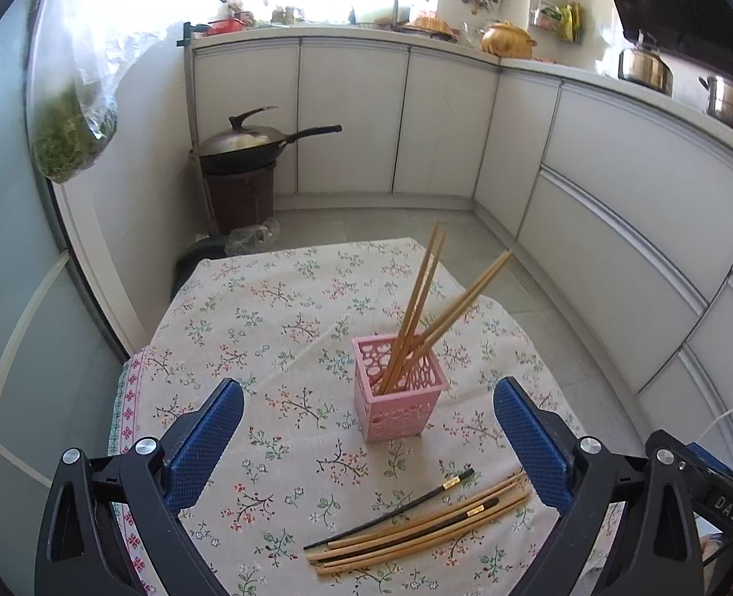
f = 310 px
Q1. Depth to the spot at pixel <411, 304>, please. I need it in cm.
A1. 30.1 cm

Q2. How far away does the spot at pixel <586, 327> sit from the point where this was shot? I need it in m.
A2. 0.781 m

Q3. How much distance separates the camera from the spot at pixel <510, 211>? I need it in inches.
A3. 43.2 in

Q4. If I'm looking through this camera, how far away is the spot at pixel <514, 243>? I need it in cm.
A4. 112.1 cm

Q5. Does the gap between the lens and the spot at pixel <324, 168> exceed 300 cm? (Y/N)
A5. N

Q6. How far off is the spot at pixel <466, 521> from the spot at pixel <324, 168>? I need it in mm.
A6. 1214 mm

